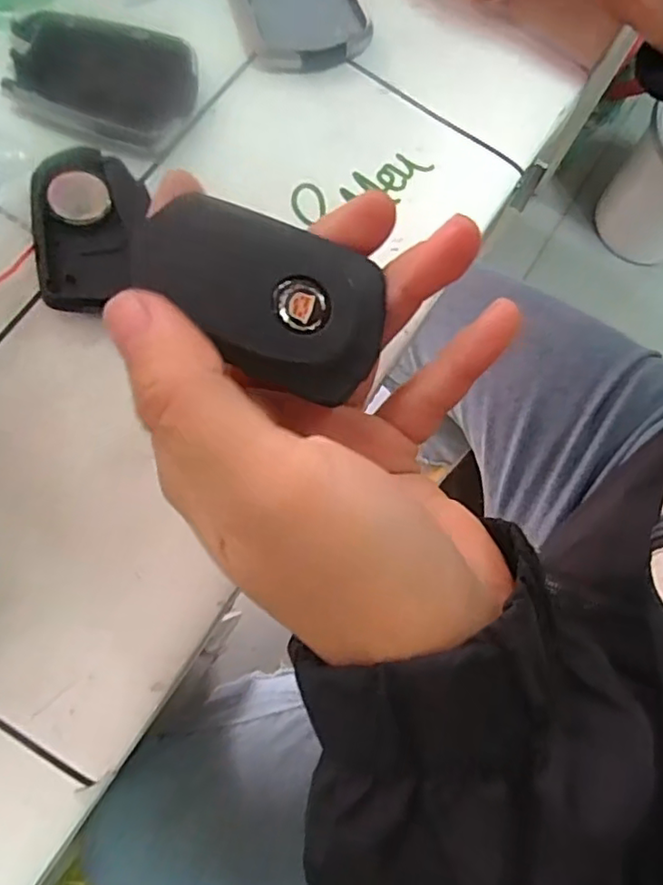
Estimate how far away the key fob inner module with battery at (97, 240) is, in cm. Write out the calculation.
Endpoints: (87, 146), (87, 313)
Actual span ≈ 5.3 cm
Apparent span = 313 - 146 = 167 px
Focal length ≈ 610 px
Depth = focal length × actual span / apparent span = 610 × 5.3 / 167 = 19.4 cm
